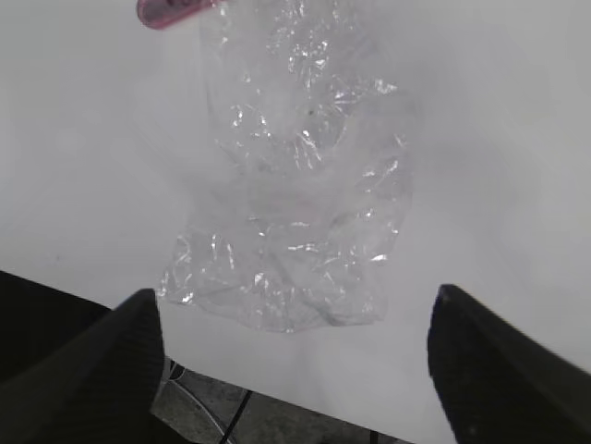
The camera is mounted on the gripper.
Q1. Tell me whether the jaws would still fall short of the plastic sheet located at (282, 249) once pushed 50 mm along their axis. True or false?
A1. true

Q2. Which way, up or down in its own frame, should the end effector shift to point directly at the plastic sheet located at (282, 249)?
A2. In the gripper frame, the vertical direction toward the plastic sheet located at (282, 249) is down.

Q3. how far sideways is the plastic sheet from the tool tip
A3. Roughly 4 mm to the left for the plastic sheet.

